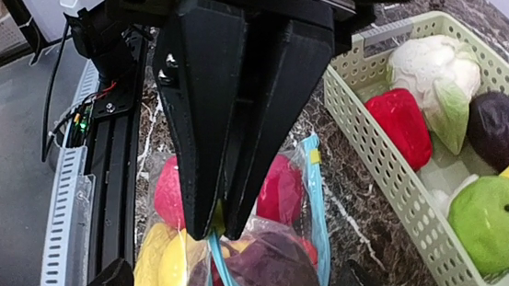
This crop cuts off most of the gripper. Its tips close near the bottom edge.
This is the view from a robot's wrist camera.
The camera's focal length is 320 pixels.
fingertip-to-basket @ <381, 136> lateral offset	Right 12.4 centimetres
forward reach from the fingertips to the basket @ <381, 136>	15.6 centimetres
